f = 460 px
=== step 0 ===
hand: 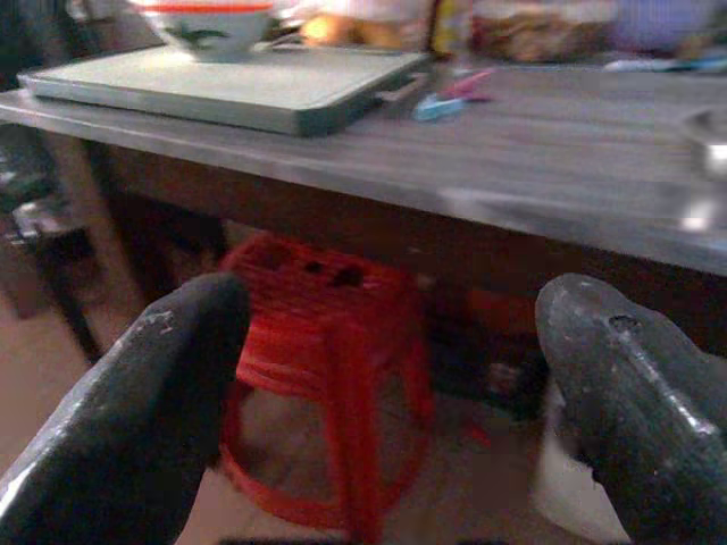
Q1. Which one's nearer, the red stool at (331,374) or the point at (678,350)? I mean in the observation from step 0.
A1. the point at (678,350)

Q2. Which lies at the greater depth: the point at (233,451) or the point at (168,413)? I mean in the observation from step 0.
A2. the point at (233,451)

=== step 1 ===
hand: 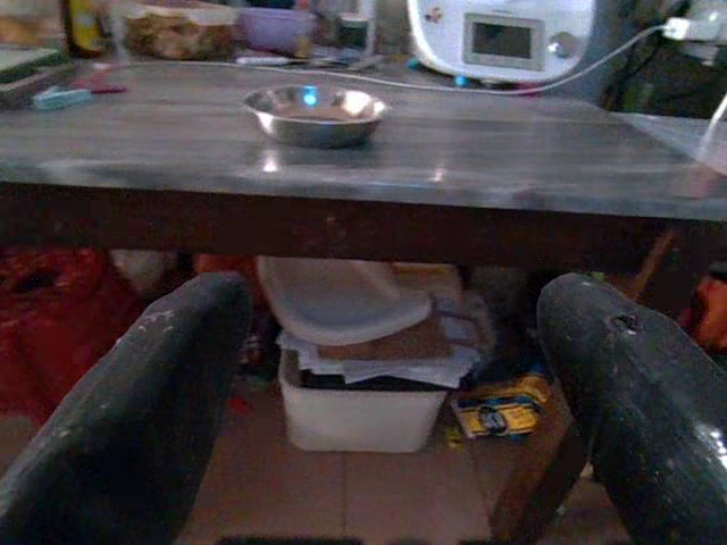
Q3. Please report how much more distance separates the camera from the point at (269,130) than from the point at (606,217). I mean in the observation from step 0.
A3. 11 cm

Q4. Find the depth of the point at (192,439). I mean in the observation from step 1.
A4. 7 cm

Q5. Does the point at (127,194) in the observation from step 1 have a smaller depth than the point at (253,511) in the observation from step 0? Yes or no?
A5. yes

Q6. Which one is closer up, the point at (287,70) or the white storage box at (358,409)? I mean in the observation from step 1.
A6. the point at (287,70)

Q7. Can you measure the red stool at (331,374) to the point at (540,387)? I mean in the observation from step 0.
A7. 52 cm

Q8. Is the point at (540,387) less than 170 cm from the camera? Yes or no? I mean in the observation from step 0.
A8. yes

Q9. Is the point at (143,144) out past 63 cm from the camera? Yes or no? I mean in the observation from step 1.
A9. no

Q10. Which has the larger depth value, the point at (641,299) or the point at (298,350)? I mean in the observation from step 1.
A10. the point at (298,350)

